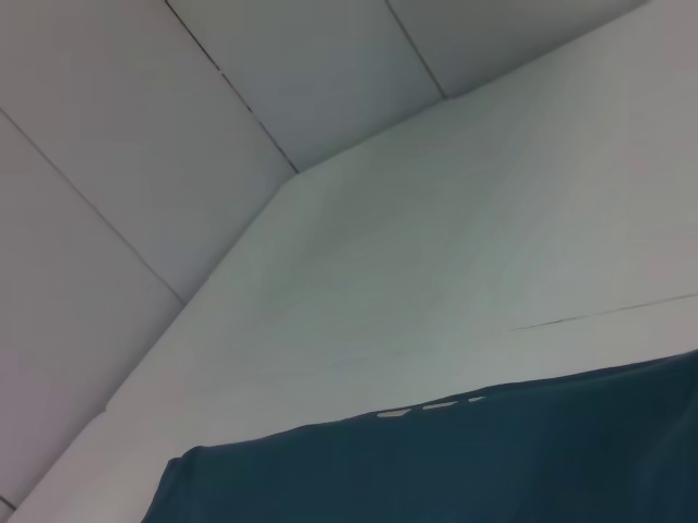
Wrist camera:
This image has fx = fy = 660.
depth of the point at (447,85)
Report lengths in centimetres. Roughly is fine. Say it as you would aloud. One hundred four centimetres
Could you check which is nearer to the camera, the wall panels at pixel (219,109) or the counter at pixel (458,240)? The counter
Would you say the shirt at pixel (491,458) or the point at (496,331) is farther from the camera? The point at (496,331)
